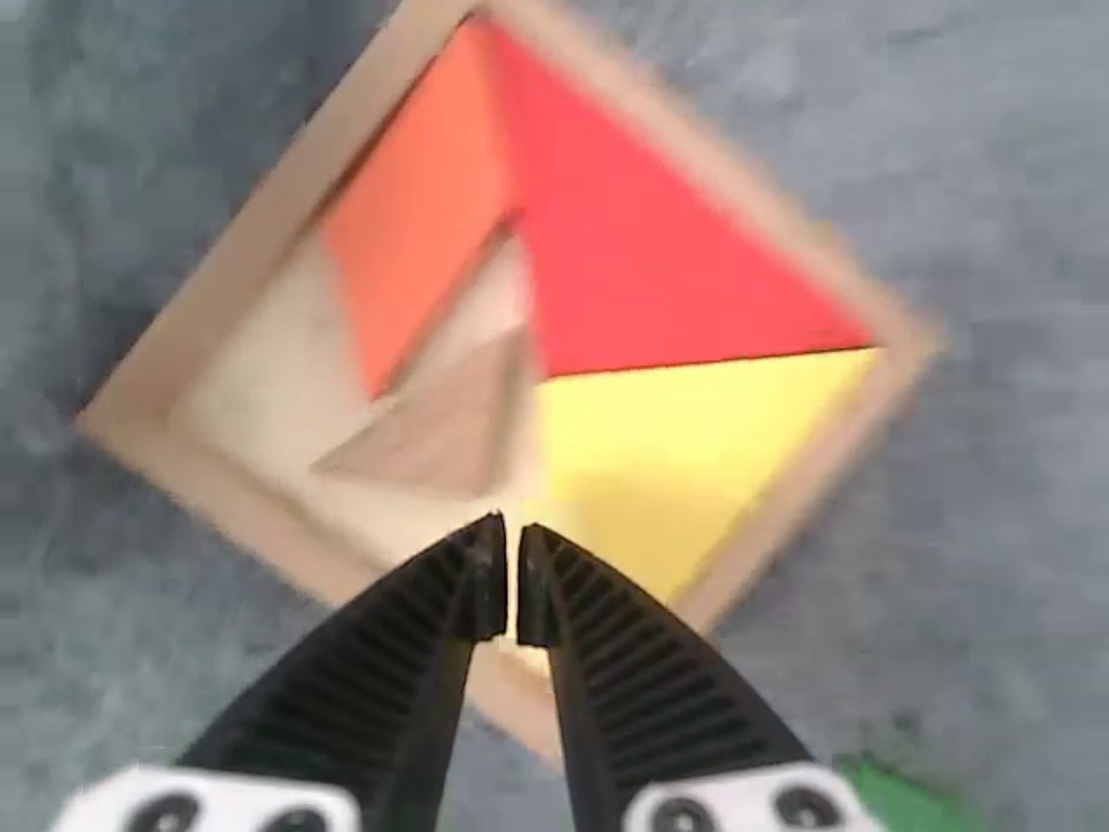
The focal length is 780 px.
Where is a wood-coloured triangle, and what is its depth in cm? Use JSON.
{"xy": [442, 427], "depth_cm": 15.7}
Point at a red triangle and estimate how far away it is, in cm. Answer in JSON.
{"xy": [661, 245], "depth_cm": 15.1}
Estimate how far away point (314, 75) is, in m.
0.15
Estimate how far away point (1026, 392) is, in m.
0.17
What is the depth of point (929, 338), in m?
0.16
